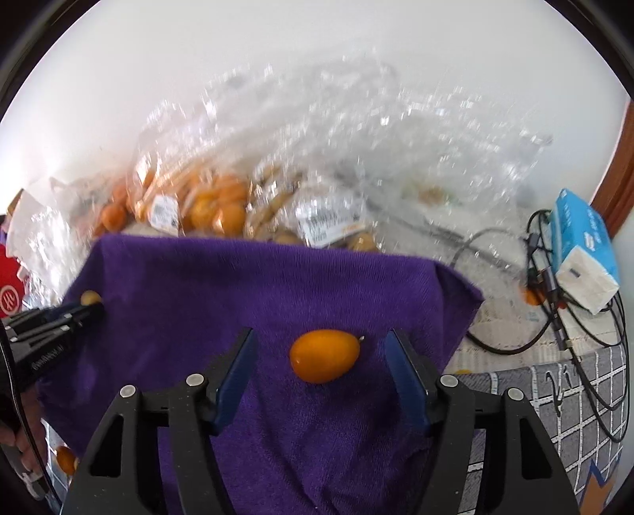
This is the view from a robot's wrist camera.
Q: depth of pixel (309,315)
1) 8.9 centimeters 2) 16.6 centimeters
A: 2
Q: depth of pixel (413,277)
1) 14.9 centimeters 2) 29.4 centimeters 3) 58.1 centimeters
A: 1
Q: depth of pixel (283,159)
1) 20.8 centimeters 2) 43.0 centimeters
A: 1
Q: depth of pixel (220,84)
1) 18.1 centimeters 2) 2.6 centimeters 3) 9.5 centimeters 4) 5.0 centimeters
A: 1
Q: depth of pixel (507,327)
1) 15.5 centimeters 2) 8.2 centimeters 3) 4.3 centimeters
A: 1
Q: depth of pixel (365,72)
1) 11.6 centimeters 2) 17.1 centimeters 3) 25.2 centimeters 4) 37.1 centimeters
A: 2
